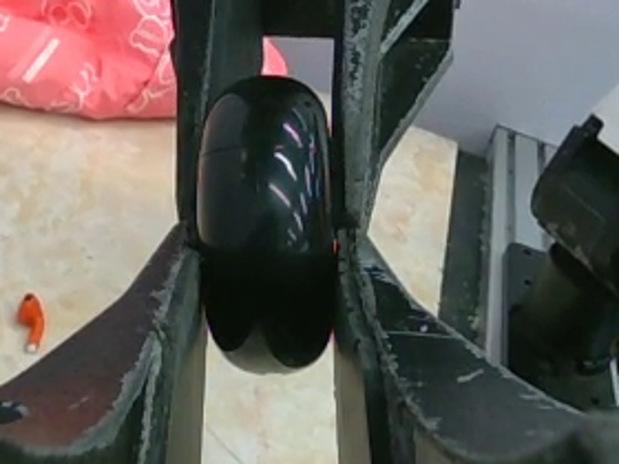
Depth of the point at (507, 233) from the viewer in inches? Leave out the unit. 27.2
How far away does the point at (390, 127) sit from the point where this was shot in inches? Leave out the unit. 7.3
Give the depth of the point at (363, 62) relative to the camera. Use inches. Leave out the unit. 6.0
